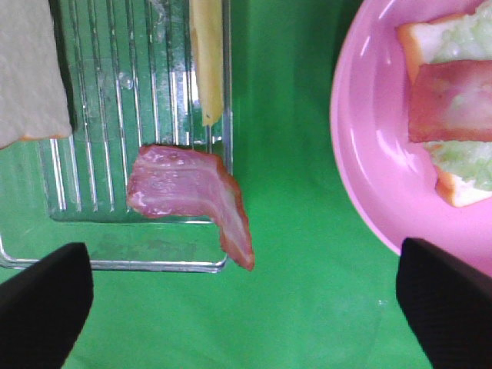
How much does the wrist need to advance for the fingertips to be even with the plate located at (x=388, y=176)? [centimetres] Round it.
12 centimetres
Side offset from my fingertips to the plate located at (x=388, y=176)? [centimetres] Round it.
9 centimetres right
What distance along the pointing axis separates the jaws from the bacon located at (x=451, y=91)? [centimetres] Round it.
9 centimetres
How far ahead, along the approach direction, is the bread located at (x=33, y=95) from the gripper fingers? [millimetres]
103 millimetres
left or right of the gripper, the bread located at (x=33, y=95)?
left
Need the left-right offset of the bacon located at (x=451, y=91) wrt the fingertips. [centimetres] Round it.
11 centimetres right
